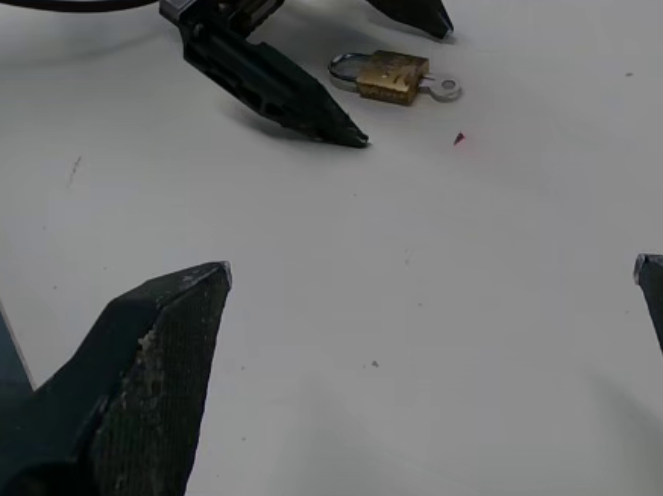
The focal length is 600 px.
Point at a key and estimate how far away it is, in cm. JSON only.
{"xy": [383, 76], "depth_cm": 24.5}
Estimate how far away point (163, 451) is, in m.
0.07
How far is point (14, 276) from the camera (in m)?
0.21
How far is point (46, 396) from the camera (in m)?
0.06
